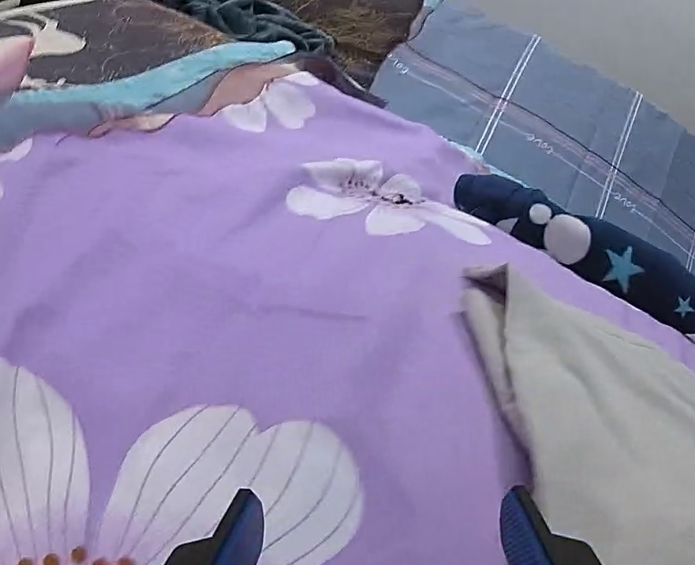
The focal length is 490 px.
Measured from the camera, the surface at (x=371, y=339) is 0.26m away.
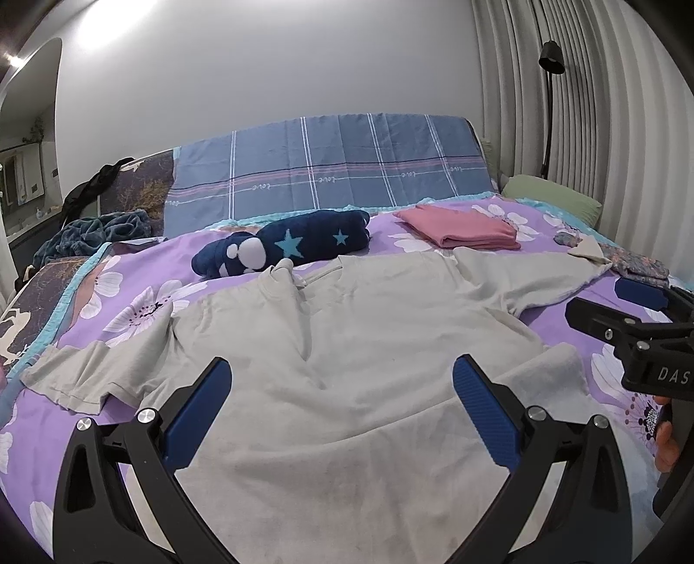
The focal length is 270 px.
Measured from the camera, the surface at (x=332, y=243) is 0.47m away.
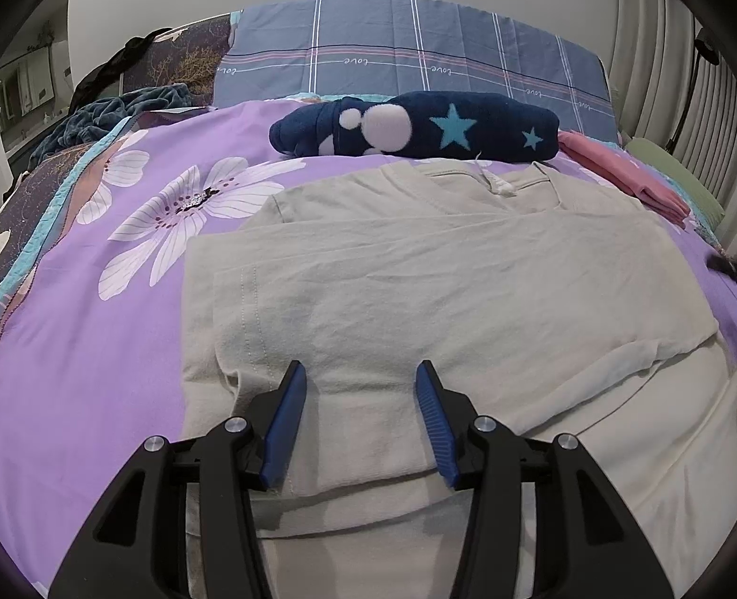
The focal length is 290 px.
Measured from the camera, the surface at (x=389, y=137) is 0.31m away.
